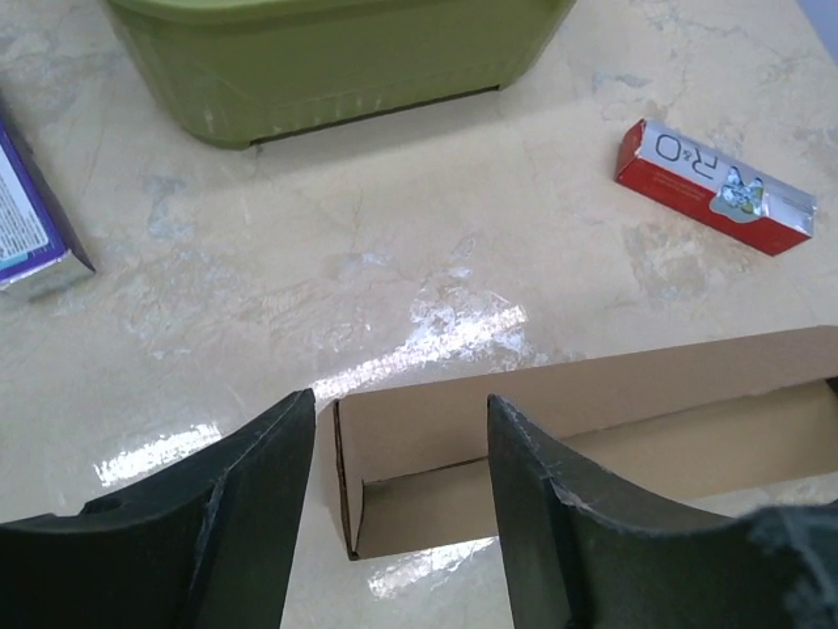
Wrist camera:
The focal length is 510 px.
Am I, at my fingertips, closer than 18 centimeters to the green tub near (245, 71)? no
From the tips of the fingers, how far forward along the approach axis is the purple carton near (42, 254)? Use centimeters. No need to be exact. 17 centimeters
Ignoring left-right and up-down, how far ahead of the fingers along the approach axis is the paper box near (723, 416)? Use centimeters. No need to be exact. 4 centimeters
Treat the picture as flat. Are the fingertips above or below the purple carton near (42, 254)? below
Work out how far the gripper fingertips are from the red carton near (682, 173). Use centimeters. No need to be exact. 42 centimeters
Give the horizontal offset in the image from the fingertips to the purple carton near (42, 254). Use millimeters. 239 millimeters left
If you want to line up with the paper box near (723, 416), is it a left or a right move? right
